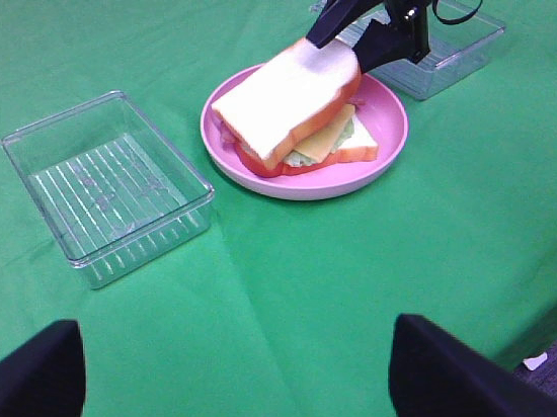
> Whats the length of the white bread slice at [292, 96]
close to 13 centimetres
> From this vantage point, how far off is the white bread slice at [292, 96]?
The white bread slice at [292, 96] sits about 49 centimetres away.
